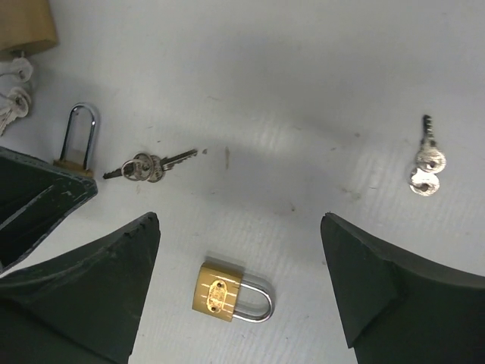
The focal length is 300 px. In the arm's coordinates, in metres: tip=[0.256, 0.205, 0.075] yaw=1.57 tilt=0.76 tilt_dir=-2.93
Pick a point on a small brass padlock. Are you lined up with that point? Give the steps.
Small brass padlock: pixel (220, 283)
Where the gripper would land if lowered straight down: (257, 198)
Error right in the image ≈ -0.024 m
Error up in the image ≈ -0.060 m
Image right, in the arm's axes = (cos(yaw), sin(yaw)) = (cos(1.57), sin(1.57)) = (0.001, 1.000)
Image up, in the arm's axes = (-sin(yaw), cos(yaw)) = (-1.000, 0.001)
Move = error right × image right + error up × image up = -0.024 × (0.001, 1.000) + (-0.060) × (-1.000, 0.001) = (0.060, -0.024) m
New position = tip + move = (0.256, 0.205) + (0.060, -0.024) = (0.316, 0.181) m
Length of the move = √(0.060² + (-0.024)²) = 0.065 m
Lined up (within 0.02 m)? 0.065 ≥ 0.02, so no
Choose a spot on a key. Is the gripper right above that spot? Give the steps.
Key: pixel (430, 158)
Where the gripper would land if lowered straight down: (257, 198)
Error right in the image ≈ 0.107 m
Error up in the image ≈ 0.030 m
Image right, in the arm's axes = (cos(yaw), sin(yaw)) = (cos(1.57), sin(1.57)) = (0.001, 1.000)
Image up, in the arm's axes = (-sin(yaw), cos(yaw)) = (-1.000, 0.001)
Move = error right × image right + error up × image up = 0.107 × (0.001, 1.000) + 0.030 × (-1.000, 0.001) = (-0.030, 0.107) m
New position = tip + move = (0.256, 0.205) + (-0.030, 0.107) = (0.226, 0.312) m
Length of the move = √((-0.030)² + 0.107²) = 0.111 m
Lined up (within 0.02 m)? 0.111 ≥ 0.02, so no
